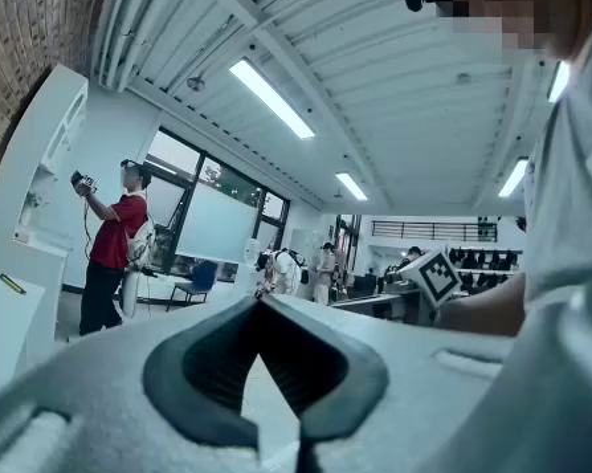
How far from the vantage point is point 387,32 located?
1.048 meters

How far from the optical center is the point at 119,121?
1626mm

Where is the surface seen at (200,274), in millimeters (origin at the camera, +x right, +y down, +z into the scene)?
(-1370, 603, 2734)

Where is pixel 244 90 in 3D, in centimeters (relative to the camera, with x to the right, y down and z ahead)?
(-57.1, -173.7, 193.3)

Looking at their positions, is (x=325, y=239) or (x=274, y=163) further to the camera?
(x=325, y=239)

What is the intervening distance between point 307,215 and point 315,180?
3.717ft

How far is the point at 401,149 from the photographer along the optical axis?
259.1cm

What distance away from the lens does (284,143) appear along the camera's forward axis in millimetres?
3024

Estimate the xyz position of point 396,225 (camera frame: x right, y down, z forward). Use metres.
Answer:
(2.466, -0.202, 4.795)

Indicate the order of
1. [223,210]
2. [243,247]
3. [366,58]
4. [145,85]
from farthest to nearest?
[243,247] → [223,210] → [145,85] → [366,58]

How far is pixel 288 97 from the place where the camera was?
1960 mm

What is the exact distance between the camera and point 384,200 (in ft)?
13.494

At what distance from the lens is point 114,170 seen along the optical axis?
1.741 metres

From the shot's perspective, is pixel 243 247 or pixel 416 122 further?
pixel 243 247

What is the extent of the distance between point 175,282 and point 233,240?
1569mm

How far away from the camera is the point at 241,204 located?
3915 mm

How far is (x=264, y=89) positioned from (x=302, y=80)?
14.62 inches

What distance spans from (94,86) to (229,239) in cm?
331.5

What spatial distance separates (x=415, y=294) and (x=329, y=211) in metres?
4.823

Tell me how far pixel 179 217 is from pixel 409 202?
15.640 feet

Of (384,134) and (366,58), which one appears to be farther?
(384,134)

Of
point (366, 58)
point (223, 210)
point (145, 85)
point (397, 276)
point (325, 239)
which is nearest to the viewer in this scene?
point (397, 276)

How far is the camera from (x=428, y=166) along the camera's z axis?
285.9cm
